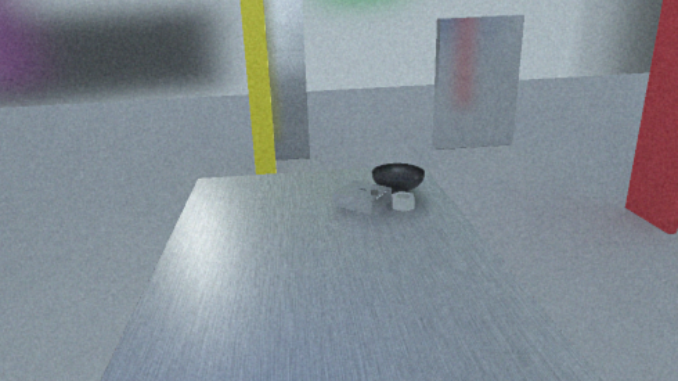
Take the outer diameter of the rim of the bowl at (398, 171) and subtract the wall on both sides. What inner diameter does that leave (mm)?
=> about 101 mm
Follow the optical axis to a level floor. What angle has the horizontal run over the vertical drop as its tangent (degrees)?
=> about 67 deg
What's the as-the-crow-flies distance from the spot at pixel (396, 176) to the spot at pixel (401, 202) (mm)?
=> about 142 mm
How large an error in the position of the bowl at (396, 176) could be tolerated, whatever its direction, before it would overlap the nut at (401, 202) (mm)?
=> about 12 mm
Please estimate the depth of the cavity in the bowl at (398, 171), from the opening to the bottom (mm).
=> about 34 mm
